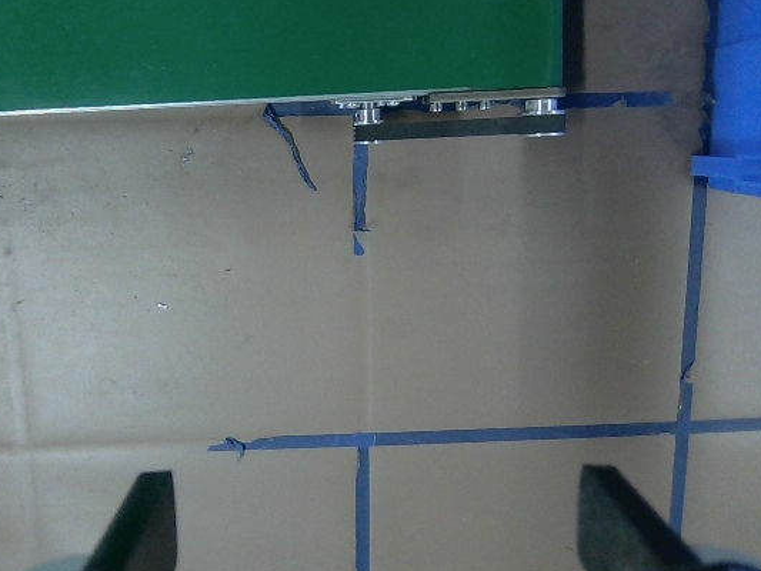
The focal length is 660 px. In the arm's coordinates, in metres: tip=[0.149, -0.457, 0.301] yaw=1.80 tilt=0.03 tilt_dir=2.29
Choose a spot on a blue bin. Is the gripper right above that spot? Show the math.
Blue bin: pixel (741, 162)
Spot straight below the gripper: (330, 284)
Offset right in the picture ≈ 0.253 m
Offset up in the picture ≈ 0.080 m
Picture right, in the arm's axes = (cos(yaw), sin(yaw)) = (cos(1.80), sin(1.80)) = (-0.227, 0.974)
Picture up, in the arm's axes = (-sin(yaw), cos(yaw)) = (-0.974, -0.227)
Move = offset right × picture right + offset up × picture up = 0.253 × (-0.227, 0.974) + 0.080 × (-0.974, -0.227) = (-0.135, 0.228) m
New position = tip + move = (0.149, -0.457) + (-0.135, 0.228) = (0.014, -0.229) m
Distance to move = √((-0.135)² + 0.228²) = 0.265 m
Lined up (within 0.02 m)? 0.265 ≥ 0.02, so no
